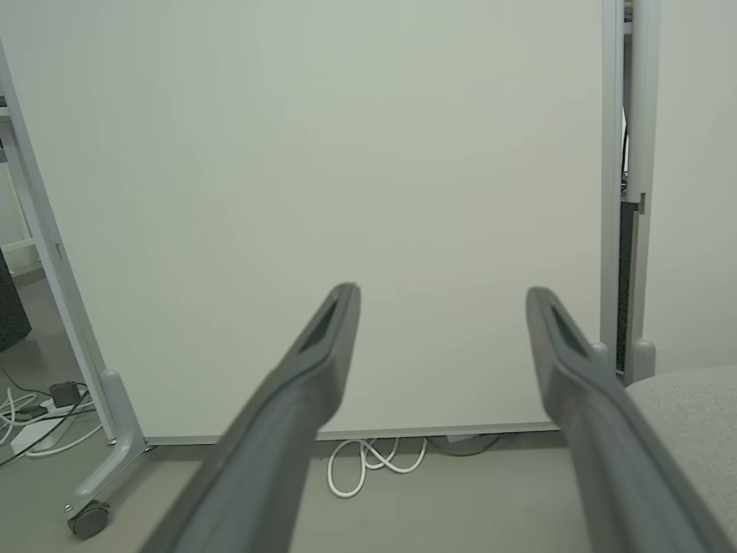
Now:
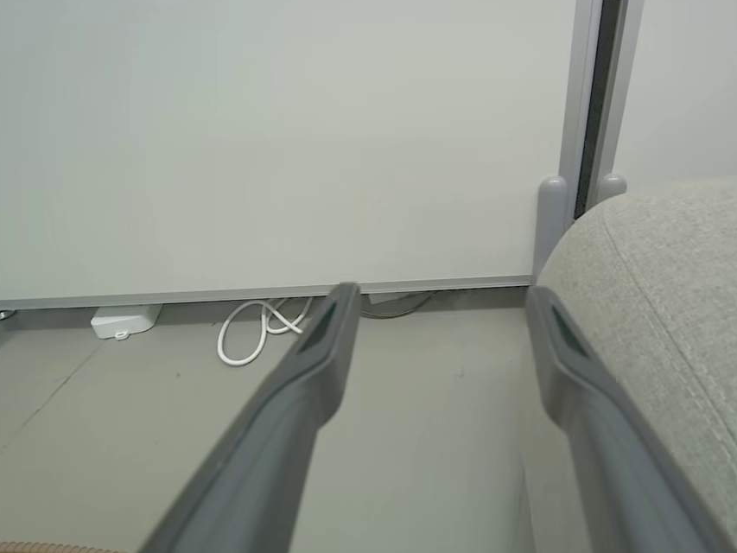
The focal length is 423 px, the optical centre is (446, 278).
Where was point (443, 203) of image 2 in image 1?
[511, 364]
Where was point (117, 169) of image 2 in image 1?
[275, 342]
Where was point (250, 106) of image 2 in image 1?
[376, 300]
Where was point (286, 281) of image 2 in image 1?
[380, 423]
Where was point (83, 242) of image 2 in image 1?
[237, 393]
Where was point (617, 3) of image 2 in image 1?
[631, 228]
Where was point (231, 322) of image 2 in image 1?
[335, 457]
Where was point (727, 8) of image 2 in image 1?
[712, 226]
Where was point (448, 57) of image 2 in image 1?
[514, 267]
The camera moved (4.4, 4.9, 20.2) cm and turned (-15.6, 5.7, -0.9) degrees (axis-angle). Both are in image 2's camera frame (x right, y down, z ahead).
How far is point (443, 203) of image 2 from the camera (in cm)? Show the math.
In image 1: (511, 364)
Lens distortion: small
Corrected for the turn = (511, 364) rotated by (15.6, -5.7, 0.9) degrees = (467, 248)
Disparity in y = 248 - 203 = 45 px
Pixels from centre = 248 - 278 = -30 px
Depth = (focal length × move down - pixels from centre × move ahead) / disparity = (423 × 4.9 - (-30) × 20.2) / 45 = (2072.7 - (-606)) / 45 = 2678.7 / 45 = 59.5 cm
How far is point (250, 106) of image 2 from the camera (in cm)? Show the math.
In image 1: (376, 300)
Lens distortion: small
Corrected for the turn = (376, 300) rotated by (15.6, -5.7, 0.9) degrees = (330, 181)
Disparity in x = 330 - 250 = 80 px
Pixels from centre = 330 - 446 = -116 px
Depth = (focal length × move right - pixels from centre × move ahead) / disparity = (423 × 4.4 - (-116) × 20.2) / 80 = (1861.2 - (-2343.2)) / 80 = 4204.4 / 80 = 52.6 cm
